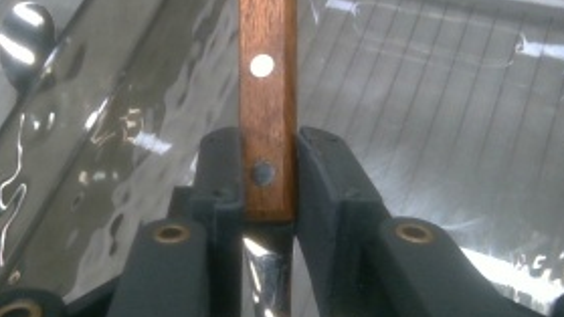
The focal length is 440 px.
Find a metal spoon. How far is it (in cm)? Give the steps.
Pixel: (25, 43)
Edges: (6, 71), (43, 6)
Span in the image = √((43 − 6)² + (71 − 6)²) = 75 px
True span ≈ 4.2 cm
Distance = focal length × true span ÷ span in the image = 440 × 4.2 ÷ 75 = 24.6 cm
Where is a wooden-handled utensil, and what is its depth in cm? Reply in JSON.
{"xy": [267, 23], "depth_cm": 9.1}
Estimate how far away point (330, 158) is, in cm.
8.2
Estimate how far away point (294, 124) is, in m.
0.09
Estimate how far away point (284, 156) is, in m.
0.09
